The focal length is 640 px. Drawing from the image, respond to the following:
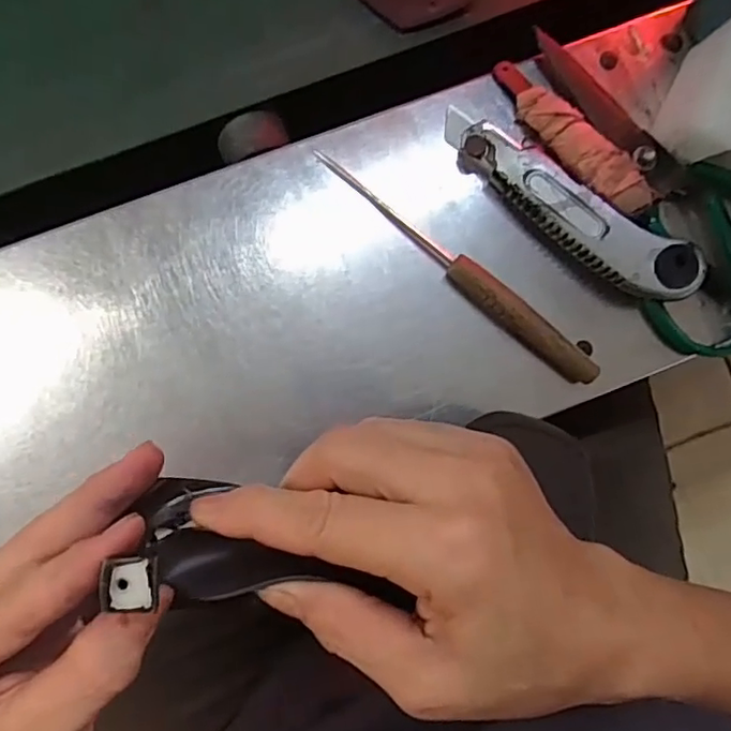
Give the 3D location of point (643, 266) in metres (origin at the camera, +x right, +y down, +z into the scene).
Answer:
(0.151, -0.054, 0.349)

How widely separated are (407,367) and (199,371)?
0.115 metres

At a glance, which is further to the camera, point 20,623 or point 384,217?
point 384,217

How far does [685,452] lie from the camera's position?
50.71 inches

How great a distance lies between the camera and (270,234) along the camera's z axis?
35.9 cm

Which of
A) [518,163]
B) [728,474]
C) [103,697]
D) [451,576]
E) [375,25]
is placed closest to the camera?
[451,576]

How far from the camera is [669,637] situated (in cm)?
22.1

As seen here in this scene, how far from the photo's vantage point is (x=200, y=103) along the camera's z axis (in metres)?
0.383

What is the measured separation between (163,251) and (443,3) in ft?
0.749

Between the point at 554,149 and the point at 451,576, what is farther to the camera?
the point at 554,149

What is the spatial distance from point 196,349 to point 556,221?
8.25 inches

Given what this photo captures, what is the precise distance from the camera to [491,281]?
1.156 ft

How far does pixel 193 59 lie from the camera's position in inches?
14.92

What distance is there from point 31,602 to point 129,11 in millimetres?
333

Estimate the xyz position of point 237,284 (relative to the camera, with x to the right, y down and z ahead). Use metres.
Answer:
(-0.071, -0.045, 0.357)

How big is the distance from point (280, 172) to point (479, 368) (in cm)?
15.8

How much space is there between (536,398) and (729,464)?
1101mm

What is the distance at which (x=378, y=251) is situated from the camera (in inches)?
14.25

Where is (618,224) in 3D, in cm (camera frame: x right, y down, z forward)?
(13.6, -7.6, 34.5)

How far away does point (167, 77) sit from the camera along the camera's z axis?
1.243 feet

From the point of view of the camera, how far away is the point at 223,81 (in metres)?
0.383

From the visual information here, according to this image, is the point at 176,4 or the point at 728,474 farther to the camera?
the point at 728,474

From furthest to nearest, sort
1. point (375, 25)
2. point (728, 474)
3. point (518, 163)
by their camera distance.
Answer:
point (728, 474)
point (375, 25)
point (518, 163)
